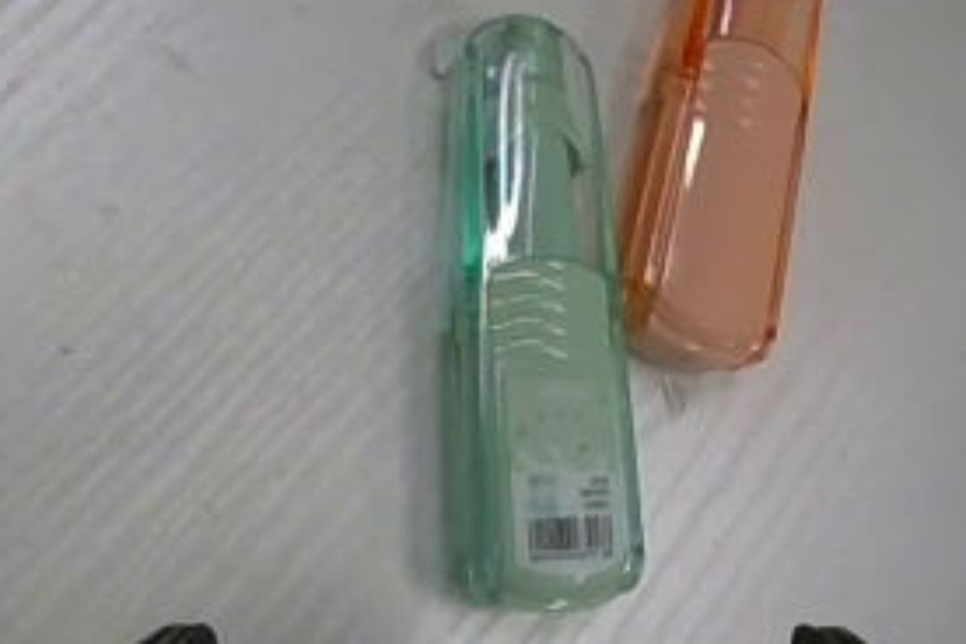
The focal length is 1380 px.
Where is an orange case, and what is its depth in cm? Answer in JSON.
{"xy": [722, 106], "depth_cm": 20.7}
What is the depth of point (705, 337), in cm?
20.5
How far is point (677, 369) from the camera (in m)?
0.214
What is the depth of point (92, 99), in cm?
17.9
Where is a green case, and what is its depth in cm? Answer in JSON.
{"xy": [540, 316], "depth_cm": 19.2}
